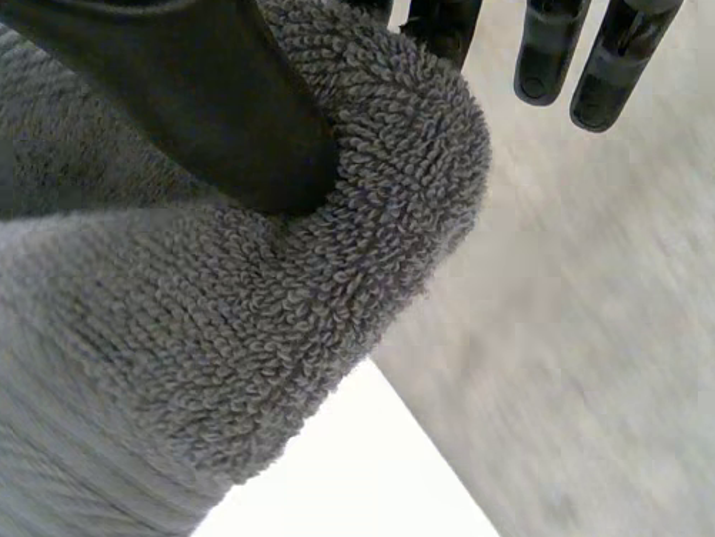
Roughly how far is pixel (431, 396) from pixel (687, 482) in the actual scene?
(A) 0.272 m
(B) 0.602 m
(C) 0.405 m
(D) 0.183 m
A
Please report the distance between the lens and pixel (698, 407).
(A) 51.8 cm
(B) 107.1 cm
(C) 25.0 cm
A
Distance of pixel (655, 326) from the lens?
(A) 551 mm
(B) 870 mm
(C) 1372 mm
A
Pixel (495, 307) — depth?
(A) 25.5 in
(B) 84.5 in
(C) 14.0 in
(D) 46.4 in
A
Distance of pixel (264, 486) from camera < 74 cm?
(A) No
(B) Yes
B
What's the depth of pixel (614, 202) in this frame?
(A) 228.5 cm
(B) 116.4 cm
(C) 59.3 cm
C
